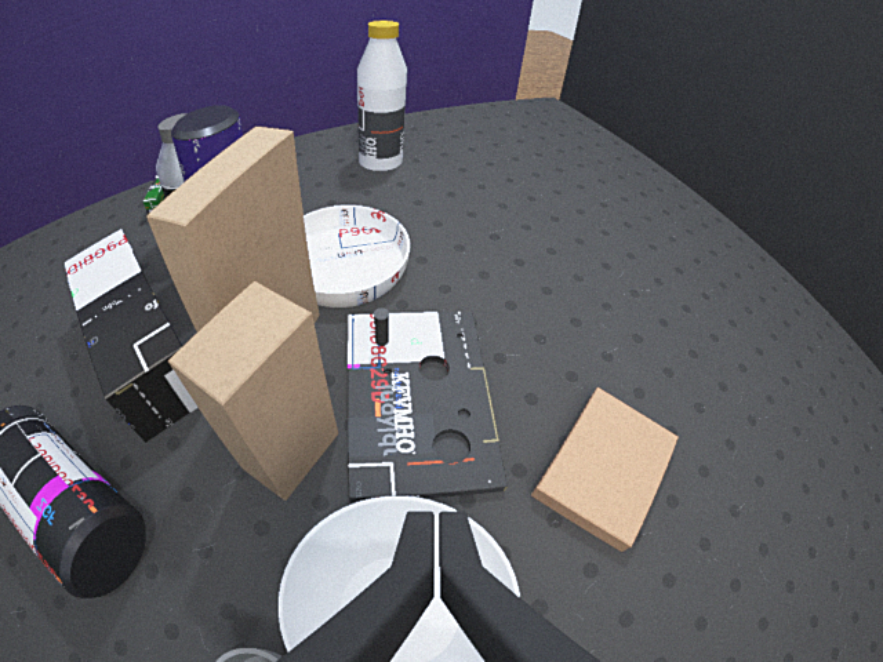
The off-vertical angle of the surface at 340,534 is 35 degrees.
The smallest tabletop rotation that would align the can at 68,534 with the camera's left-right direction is 24 degrees.
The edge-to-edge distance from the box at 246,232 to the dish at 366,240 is 0.005 metres.
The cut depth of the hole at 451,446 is 0.006 metres.
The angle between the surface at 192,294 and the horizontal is 90 degrees.
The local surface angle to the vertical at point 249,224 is 0 degrees.
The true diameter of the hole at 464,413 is 0.008 metres.
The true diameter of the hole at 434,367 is 0.021 metres.
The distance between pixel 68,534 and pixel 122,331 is 0.134 metres.
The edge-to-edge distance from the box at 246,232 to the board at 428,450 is 0.024 metres.
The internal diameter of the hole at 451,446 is 0.024 metres.
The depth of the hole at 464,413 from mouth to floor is 0.004 metres.
